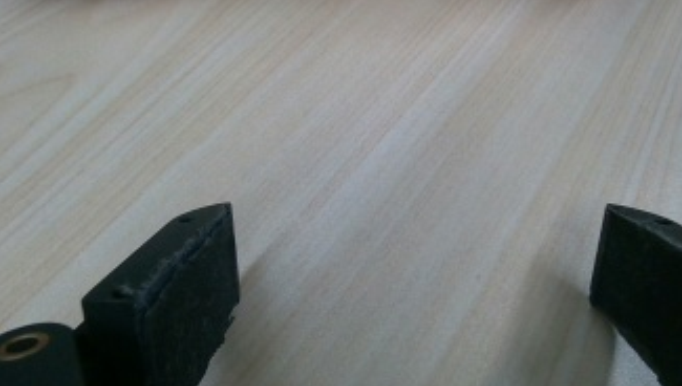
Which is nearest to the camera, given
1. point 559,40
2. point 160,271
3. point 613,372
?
point 160,271

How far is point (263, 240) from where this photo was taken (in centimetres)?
11.4

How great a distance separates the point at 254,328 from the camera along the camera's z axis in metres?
0.10

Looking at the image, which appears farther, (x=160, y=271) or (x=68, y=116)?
(x=68, y=116)

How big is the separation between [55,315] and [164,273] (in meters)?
0.06

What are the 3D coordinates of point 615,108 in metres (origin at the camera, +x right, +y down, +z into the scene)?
(0.080, -0.025, 0.126)

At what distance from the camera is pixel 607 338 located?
0.10 m

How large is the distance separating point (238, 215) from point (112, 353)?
0.06 m

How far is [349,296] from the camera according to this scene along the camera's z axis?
10.6 cm

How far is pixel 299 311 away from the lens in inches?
4.13

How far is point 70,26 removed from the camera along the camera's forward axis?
6.06 inches

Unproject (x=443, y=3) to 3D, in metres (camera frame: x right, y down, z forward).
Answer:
(0.034, -0.063, 0.150)

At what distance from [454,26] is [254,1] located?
0.219ft

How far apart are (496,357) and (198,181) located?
85 millimetres

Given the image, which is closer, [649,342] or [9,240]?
[649,342]

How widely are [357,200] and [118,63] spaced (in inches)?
3.44

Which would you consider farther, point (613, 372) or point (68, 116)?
point (68, 116)

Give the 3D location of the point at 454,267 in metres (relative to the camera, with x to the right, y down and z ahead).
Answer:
(0.027, 0.018, 0.107)

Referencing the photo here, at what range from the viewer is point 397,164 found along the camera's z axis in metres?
0.12

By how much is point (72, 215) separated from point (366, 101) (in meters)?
0.08

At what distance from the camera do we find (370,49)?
5.60 inches

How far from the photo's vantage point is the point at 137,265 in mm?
70

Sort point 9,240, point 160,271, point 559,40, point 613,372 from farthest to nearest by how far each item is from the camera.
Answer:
point 559,40
point 9,240
point 613,372
point 160,271
